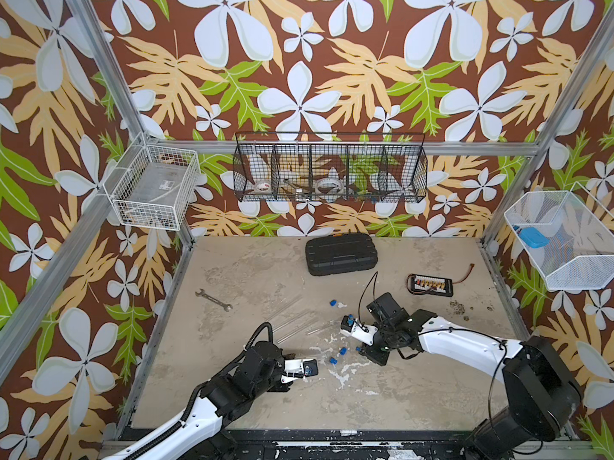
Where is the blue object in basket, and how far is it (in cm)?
(534, 238), 87.2 cm
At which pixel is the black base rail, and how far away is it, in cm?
(338, 455), 76.7 cm
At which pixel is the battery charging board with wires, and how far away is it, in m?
(417, 283), 1.079 m
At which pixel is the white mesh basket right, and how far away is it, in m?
(576, 245), 0.826 m
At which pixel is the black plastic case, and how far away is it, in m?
(335, 253), 1.102 m
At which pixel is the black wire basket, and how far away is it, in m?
(291, 167), 1.018 m
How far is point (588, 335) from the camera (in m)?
0.78
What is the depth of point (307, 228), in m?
1.25
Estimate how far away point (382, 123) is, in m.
0.91
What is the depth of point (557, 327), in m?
0.89
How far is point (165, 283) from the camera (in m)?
1.11
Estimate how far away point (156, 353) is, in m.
0.96
